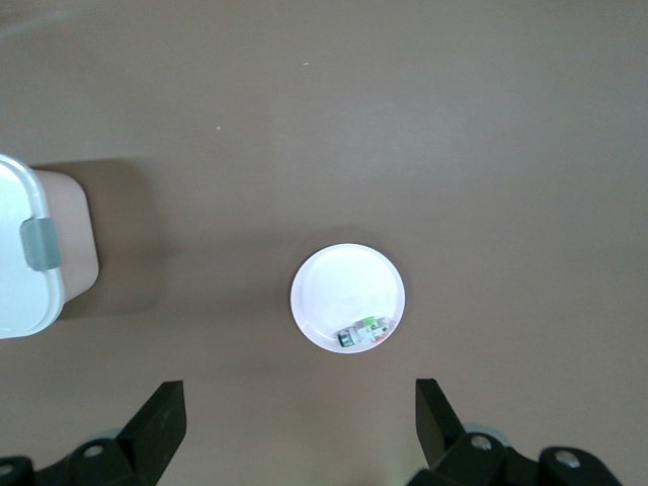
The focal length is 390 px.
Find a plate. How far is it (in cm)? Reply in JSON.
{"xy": [347, 284], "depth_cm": 64.2}
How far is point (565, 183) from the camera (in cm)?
61.9
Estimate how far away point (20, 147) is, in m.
0.62
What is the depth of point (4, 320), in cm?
50.5
